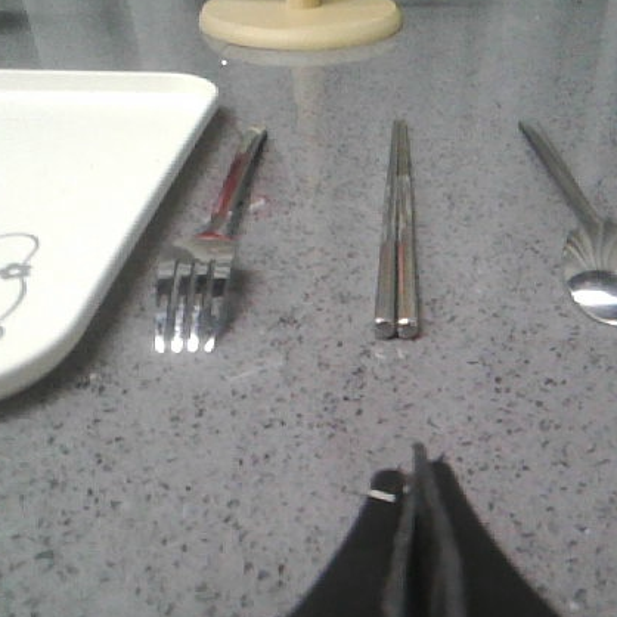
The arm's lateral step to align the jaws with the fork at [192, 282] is 7.4 cm left.
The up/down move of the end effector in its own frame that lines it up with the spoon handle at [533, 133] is 3.2 cm up.
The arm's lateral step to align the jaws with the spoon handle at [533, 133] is 6.0 cm right.
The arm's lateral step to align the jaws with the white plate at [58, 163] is 16.1 cm left.
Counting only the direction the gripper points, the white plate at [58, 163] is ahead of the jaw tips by 23.9 cm.
